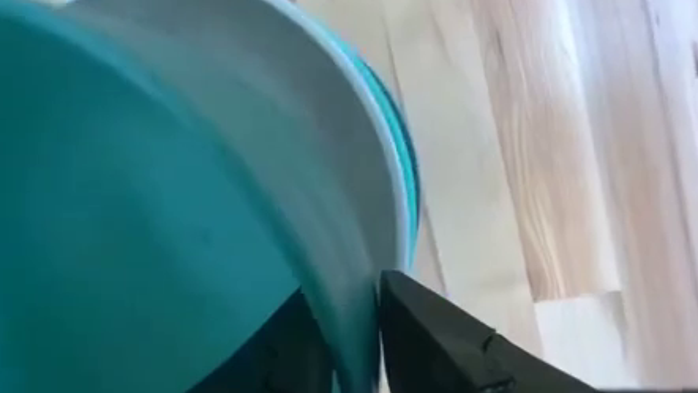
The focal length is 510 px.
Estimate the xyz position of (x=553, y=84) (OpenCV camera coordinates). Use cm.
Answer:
(10.3, -5.7, 27.1)

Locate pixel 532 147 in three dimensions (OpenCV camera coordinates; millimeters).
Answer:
(95, -26, 277)

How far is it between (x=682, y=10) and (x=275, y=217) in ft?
0.859

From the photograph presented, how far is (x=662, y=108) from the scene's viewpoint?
0.265 metres

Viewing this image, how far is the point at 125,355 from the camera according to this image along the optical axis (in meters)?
0.147

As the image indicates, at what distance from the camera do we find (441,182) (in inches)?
11.30

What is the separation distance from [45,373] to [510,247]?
230 mm

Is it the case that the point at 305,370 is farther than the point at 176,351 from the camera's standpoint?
No

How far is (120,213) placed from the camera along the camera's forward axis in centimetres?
14.4

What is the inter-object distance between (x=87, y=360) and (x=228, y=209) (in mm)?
62

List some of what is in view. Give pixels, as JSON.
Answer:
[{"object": "white bowl", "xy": [272, 89]}]

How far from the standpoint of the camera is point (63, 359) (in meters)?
0.142

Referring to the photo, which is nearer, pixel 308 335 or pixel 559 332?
pixel 308 335

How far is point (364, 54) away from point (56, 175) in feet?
0.611

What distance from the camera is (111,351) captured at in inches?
5.75

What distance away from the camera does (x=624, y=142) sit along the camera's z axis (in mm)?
270

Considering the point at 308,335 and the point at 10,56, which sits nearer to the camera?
the point at 308,335

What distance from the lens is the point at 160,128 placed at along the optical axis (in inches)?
5.27
